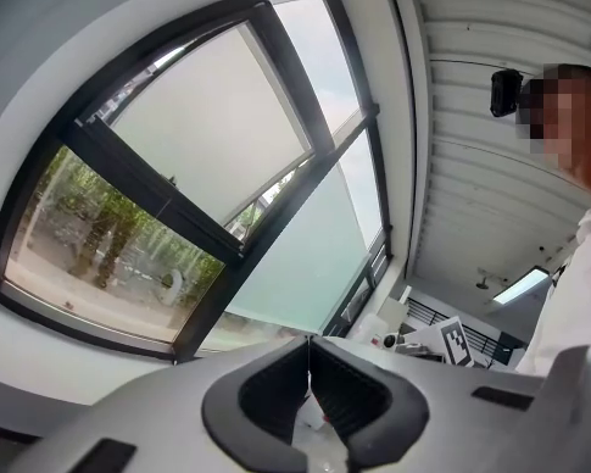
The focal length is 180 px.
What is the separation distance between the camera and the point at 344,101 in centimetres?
121.1

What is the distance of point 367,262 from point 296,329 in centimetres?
129.0

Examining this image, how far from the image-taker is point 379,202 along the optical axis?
218.8 centimetres

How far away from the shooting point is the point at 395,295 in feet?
11.112

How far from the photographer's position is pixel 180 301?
900 mm

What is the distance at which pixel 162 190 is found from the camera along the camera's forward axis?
0.569 m

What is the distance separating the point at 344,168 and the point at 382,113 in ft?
1.946

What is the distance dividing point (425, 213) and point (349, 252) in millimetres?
1369

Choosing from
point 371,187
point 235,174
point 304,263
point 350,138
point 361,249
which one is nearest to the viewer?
point 235,174

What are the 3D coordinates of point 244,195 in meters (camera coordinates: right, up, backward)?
(-0.311, 0.249, -1.095)

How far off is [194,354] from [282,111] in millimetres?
1404

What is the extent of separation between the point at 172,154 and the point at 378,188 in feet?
6.496

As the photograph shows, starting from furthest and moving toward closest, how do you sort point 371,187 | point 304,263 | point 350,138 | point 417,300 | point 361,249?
1. point 417,300
2. point 361,249
3. point 371,187
4. point 304,263
5. point 350,138

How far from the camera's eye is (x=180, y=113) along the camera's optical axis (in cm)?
69.7

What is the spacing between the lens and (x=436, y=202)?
1.965 m

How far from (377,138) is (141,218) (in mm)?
1872

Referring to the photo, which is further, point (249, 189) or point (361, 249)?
point (361, 249)

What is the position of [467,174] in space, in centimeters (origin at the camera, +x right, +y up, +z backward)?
(174.5, 66.8, -140.8)

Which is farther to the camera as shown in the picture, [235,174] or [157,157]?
[235,174]

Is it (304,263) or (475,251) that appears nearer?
(304,263)

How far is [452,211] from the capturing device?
1873 mm

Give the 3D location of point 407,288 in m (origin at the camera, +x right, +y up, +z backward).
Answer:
(2.759, -1.261, -3.953)

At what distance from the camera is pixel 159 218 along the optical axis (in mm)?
594
